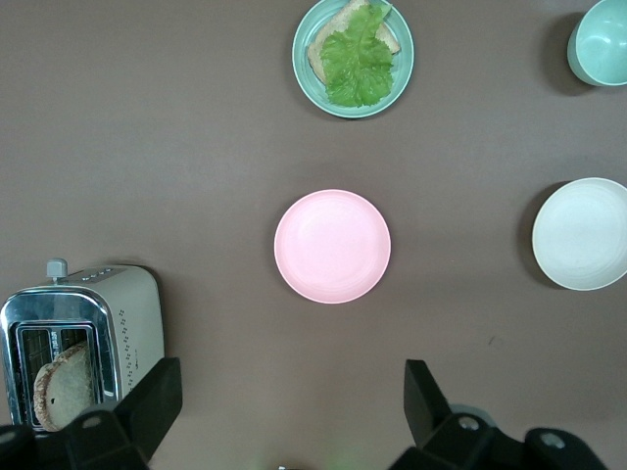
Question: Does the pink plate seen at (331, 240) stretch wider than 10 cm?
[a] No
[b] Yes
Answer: b

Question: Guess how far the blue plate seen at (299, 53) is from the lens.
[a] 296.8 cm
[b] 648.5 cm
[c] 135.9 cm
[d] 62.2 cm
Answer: d

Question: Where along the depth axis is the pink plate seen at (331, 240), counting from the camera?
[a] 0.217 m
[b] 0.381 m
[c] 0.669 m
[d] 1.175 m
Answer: c

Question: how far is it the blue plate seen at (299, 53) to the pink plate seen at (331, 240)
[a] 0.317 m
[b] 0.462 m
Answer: a

